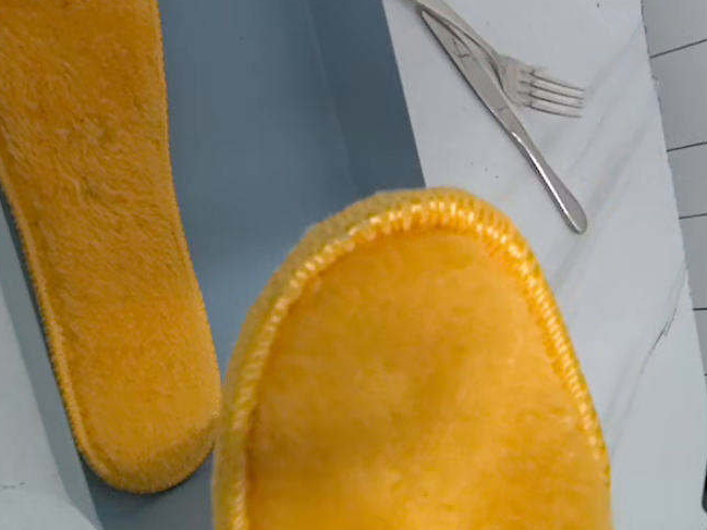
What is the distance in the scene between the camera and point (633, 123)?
22.94 inches

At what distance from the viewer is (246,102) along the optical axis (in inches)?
12.75

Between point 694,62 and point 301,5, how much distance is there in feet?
1.463

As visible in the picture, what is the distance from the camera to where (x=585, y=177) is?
20.73 inches

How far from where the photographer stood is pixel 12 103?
0.792 ft

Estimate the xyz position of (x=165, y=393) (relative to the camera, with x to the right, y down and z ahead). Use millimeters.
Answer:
(-70, 45, 273)

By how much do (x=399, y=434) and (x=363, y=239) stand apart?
0.123 ft

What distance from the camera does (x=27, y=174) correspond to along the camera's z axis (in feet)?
0.798

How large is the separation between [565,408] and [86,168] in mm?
187

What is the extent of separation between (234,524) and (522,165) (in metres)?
0.393

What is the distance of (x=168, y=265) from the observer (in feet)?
0.915

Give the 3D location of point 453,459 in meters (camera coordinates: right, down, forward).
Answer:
(0.019, 0.035, 0.142)

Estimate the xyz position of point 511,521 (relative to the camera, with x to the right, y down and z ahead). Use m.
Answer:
(0.032, 0.048, 0.147)

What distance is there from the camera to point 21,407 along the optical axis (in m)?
0.251

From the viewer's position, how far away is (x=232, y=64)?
32.0cm

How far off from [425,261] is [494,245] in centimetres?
1.3

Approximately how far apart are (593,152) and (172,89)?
1.125ft

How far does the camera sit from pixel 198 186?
304 mm
